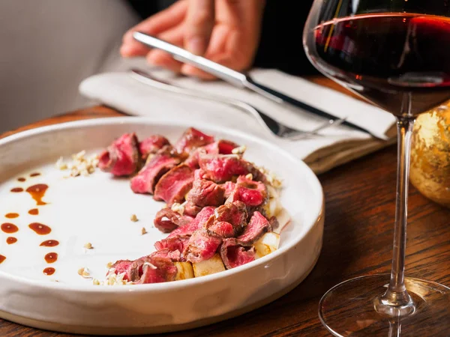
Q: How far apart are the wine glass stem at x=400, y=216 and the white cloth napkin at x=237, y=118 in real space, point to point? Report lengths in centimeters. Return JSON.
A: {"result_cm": 28.6}
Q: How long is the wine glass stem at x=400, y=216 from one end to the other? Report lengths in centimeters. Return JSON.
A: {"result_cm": 10.1}
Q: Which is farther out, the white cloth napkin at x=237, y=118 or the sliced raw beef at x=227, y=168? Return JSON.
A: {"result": "white cloth napkin"}
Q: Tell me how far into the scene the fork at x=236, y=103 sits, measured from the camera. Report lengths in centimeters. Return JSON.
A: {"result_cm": 78.3}
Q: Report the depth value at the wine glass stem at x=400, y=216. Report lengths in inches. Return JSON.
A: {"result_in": 20.1}
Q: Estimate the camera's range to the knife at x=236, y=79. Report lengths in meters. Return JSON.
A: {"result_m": 0.809}
